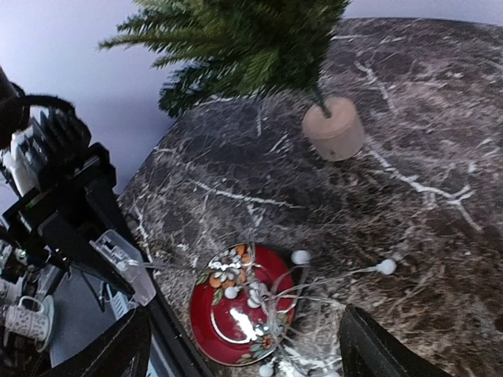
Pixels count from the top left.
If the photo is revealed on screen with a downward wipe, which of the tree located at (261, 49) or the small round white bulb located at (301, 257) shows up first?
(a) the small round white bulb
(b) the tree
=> b
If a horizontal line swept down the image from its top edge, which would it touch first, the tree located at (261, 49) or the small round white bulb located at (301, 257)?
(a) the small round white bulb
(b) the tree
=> b
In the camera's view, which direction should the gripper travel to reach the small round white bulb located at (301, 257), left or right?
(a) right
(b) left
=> a
